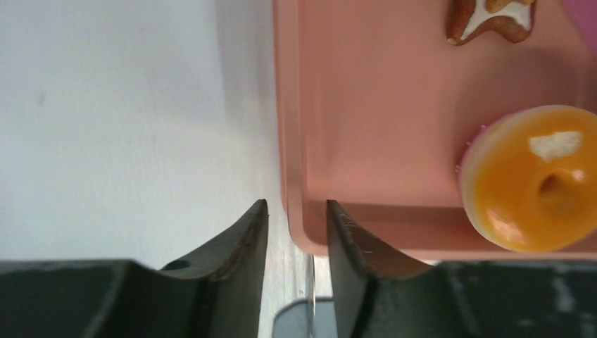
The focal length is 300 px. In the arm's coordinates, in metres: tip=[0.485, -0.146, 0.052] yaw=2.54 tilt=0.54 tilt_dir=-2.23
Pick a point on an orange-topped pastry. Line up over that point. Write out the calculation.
Orange-topped pastry: at (535, 179)
Spot straight below the gripper: (296, 205)
Offset right in the image ≈ 0.105 m
Offset up in the image ≈ 0.017 m
Image right, in the arm's axes = (cos(yaw), sin(yaw)) = (cos(2.54), sin(2.54)) = (-0.824, 0.566)
Image up, in the arm's axes = (-sin(yaw), cos(yaw)) = (-0.566, -0.824)
Move = offset right × image right + offset up × image up = 0.105 × (-0.824, 0.566) + 0.017 × (-0.566, -0.824) = (-0.096, 0.045) m
New position = tip + move = (0.485, -0.146) + (-0.096, 0.045) = (0.389, -0.101) m
Distance to move = √((-0.096)² + 0.045²) = 0.106 m
Already lined up (within 0.02 m)? 0.106 ≥ 0.02, so no
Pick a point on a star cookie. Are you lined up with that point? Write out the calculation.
Star cookie: at (491, 17)
Spot straight below the gripper: (296, 205)
Offset right in the image ≈ 0.083 m
Offset up in the image ≈ 0.084 m
Image right, in the arm's axes = (cos(yaw), sin(yaw)) = (cos(2.54), sin(2.54)) = (-0.824, 0.566)
Image up, in the arm's axes = (-sin(yaw), cos(yaw)) = (-0.566, -0.824)
Move = offset right × image right + offset up × image up = 0.083 × (-0.824, 0.566) + 0.084 × (-0.566, -0.824) = (-0.116, -0.022) m
New position = tip + move = (0.485, -0.146) + (-0.116, -0.022) = (0.369, -0.168) m
Distance to move = √((-0.116)² + (-0.022)²) = 0.118 m
Lined up (within 0.02 m)? 0.118 ≥ 0.02, so no
